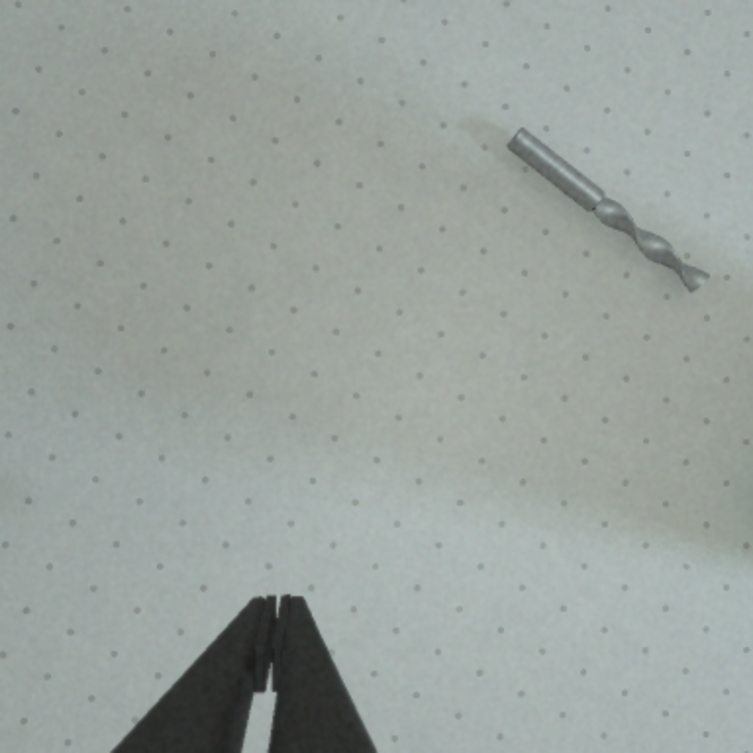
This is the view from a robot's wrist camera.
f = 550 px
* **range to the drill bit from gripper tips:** 0.133m.
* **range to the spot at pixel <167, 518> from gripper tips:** 0.046m.
